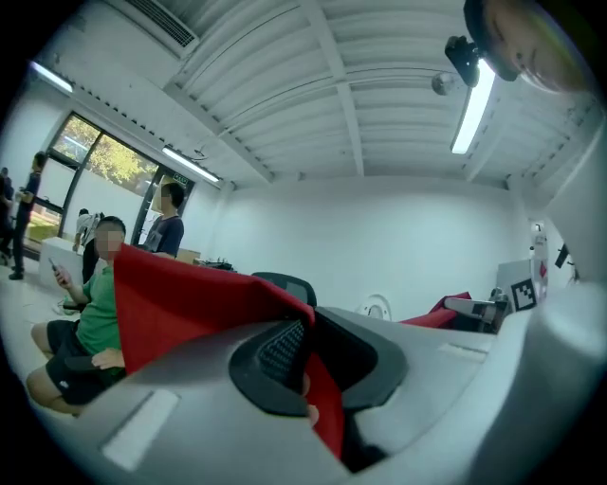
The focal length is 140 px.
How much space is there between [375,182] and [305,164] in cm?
118.7

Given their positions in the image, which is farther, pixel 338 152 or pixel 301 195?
pixel 301 195

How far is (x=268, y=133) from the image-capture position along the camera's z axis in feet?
5.721

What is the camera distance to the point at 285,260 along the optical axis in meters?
2.149

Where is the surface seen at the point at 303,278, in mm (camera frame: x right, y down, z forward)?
(-44, 558, 1962)

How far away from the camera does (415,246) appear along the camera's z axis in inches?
58.59

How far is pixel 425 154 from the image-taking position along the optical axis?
56.97 inches

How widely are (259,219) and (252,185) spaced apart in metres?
1.012

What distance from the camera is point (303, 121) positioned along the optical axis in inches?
59.07

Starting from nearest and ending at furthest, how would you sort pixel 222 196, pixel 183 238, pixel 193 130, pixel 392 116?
pixel 392 116 → pixel 193 130 → pixel 183 238 → pixel 222 196

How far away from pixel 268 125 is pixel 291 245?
177.0cm

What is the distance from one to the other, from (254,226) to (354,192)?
1.853 m

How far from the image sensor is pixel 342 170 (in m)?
2.236

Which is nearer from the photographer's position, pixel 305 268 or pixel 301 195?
pixel 305 268

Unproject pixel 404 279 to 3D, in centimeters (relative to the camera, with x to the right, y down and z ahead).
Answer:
(113.8, 48.7, 144.7)

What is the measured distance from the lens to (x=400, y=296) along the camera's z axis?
4.628 ft

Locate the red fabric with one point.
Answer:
(189, 304)

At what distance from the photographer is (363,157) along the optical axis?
6.116 feet
